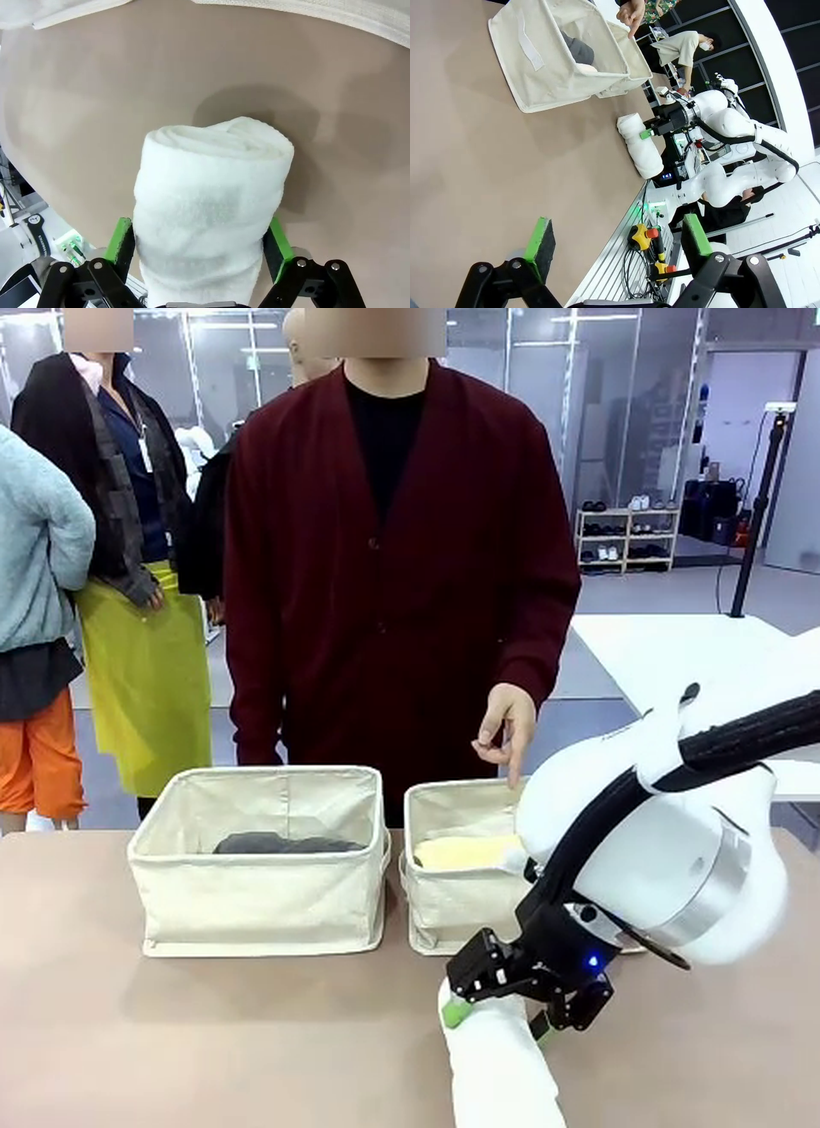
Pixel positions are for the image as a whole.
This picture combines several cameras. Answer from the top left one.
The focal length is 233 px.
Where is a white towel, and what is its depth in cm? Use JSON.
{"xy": [211, 193], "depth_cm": 9.3}
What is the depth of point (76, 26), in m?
0.206
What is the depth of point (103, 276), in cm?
8.1
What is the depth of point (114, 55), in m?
0.189
